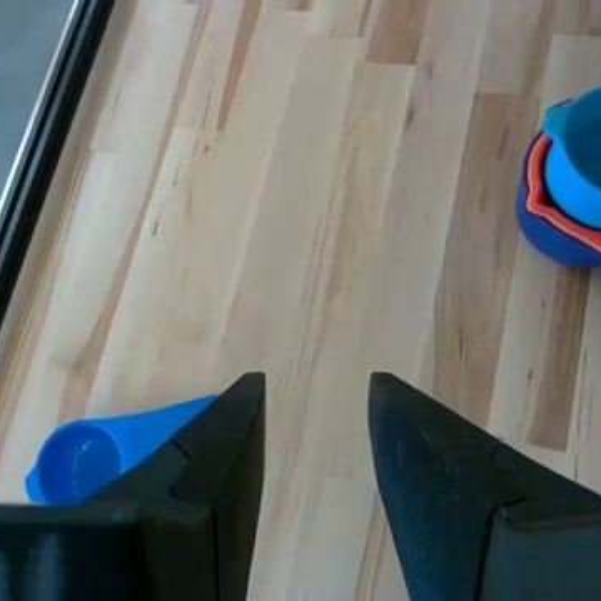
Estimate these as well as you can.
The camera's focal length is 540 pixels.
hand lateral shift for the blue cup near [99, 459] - Left: 0.129 metres
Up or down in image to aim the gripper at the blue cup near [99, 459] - Down
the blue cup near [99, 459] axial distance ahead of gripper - 0.209 metres
